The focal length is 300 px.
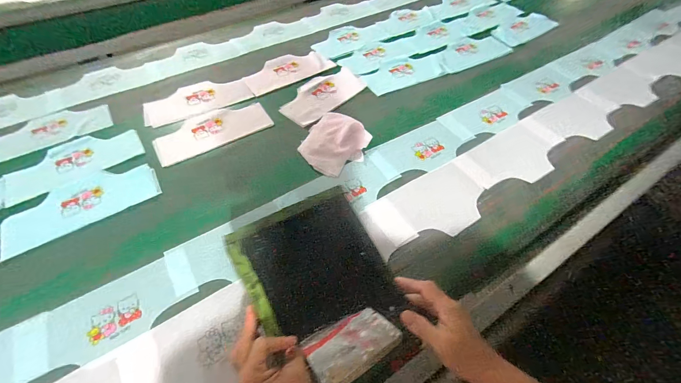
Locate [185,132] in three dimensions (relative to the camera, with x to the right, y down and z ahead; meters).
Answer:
(-0.412, -0.156, 0.804)

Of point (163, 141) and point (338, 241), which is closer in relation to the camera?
point (338, 241)

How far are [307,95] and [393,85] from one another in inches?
10.48

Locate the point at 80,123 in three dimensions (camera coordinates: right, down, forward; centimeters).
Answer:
(-73.2, -19.1, 85.2)

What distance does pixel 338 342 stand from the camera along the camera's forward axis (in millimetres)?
450

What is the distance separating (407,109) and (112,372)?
847mm

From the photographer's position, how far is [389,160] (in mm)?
746

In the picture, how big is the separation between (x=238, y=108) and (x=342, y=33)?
52.9 centimetres

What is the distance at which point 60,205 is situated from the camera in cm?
67.0

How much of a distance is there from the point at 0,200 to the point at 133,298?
18.00 inches

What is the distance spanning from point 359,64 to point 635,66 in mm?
967

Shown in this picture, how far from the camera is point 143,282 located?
56.4cm

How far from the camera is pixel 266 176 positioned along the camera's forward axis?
0.715 meters

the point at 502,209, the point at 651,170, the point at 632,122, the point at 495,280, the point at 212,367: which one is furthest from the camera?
the point at 632,122

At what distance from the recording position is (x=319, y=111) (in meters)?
0.854

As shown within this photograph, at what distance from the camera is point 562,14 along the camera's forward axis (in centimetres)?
133.9

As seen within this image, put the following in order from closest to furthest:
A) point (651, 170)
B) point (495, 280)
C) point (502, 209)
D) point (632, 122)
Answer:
point (495, 280), point (502, 209), point (651, 170), point (632, 122)

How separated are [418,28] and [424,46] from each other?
13.4cm

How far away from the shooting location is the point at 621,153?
2.538 ft

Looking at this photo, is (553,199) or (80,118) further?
(80,118)

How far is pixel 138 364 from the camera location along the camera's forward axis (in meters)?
0.486

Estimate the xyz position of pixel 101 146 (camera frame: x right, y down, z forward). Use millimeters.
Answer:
(-615, -116, 780)

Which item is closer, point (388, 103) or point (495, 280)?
point (495, 280)
